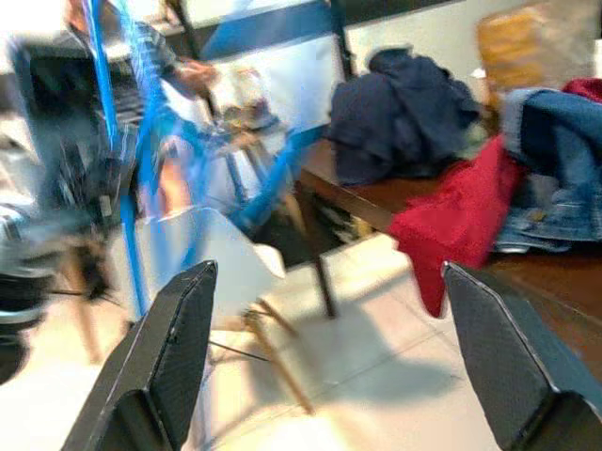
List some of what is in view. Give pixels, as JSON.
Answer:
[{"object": "blurred blue hanger", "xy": [146, 169]}]

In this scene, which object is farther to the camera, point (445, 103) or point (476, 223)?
point (445, 103)

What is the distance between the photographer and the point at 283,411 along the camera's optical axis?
1230 mm

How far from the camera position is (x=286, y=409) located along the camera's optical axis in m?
1.233

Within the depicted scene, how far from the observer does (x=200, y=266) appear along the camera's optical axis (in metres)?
0.103

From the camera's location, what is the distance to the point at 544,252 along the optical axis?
47.8cm

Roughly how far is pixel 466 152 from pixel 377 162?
192 millimetres

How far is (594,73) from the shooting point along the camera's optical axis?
2.739 feet

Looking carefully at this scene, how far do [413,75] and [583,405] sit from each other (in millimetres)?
879

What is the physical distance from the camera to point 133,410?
64 mm

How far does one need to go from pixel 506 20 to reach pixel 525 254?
58.4 cm

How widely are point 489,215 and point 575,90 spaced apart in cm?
21.9

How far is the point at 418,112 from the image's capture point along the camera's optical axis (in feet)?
2.638

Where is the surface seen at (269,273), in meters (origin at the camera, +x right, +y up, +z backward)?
(-0.076, -0.134, -0.936)

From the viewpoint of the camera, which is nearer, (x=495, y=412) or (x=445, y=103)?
(x=495, y=412)

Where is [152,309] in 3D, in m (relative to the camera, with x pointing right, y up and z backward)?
(-0.032, -0.020, -0.082)

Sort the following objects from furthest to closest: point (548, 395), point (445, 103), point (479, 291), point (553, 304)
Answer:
point (445, 103), point (553, 304), point (479, 291), point (548, 395)

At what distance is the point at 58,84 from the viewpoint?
219mm
